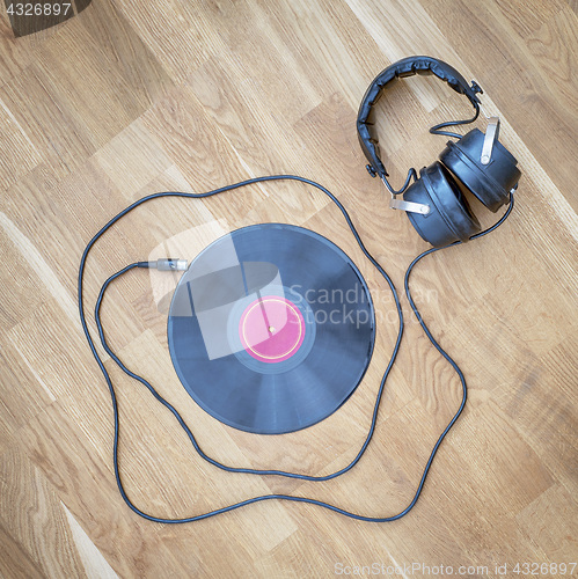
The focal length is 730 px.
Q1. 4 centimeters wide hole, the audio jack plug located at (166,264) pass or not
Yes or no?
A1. Yes

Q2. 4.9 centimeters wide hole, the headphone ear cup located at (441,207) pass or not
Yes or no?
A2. No

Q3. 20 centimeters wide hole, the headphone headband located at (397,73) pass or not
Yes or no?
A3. Yes

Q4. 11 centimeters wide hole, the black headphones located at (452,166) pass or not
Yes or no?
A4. No

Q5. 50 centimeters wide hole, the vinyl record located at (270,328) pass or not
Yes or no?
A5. Yes

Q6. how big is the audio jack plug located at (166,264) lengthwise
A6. I'd say 70 millimeters.

